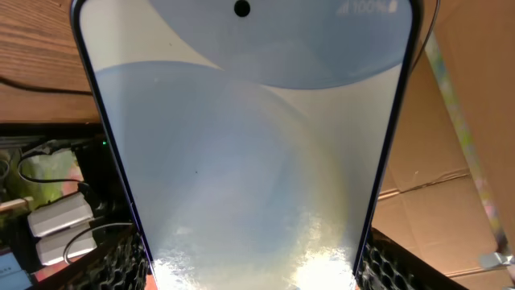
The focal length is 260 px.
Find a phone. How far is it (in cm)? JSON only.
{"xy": [247, 88], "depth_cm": 6.3}
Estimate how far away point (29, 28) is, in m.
0.200
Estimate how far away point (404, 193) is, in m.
0.868
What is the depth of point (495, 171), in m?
0.697
